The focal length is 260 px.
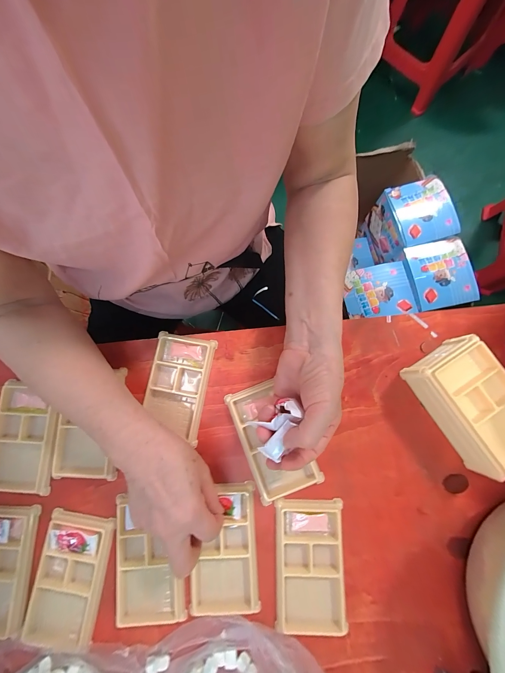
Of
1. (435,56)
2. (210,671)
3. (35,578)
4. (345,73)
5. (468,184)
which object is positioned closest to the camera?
(345,73)

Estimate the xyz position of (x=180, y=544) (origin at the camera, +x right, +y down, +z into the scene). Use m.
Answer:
(-0.069, 0.197, 0.249)

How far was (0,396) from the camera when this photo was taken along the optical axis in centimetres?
34.8

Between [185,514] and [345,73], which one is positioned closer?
[345,73]

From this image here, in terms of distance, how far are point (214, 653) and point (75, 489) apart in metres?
0.244

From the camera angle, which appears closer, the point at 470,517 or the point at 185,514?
the point at 185,514

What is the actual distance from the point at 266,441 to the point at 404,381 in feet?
0.677

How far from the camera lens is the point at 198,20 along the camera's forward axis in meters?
0.142

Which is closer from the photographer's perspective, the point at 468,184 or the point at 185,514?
the point at 185,514

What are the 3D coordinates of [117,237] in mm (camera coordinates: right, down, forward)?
(-125, -92, 242)

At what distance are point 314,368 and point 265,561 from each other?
0.828ft

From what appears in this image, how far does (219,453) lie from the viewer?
0.339 m

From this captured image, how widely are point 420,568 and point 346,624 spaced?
0.105 m

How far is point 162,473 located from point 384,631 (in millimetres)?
310

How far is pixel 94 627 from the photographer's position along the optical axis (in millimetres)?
305

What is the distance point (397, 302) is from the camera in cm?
62.7

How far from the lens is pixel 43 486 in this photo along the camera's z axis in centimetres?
32.5

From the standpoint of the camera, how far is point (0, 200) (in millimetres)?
190

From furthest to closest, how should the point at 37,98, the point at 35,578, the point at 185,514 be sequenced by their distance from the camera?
1. the point at 35,578
2. the point at 185,514
3. the point at 37,98

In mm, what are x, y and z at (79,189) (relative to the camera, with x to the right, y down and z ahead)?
(-132, -111, 199)

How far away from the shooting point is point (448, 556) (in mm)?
309

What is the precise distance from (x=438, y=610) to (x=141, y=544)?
1.152 ft

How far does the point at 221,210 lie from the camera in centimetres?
26.2
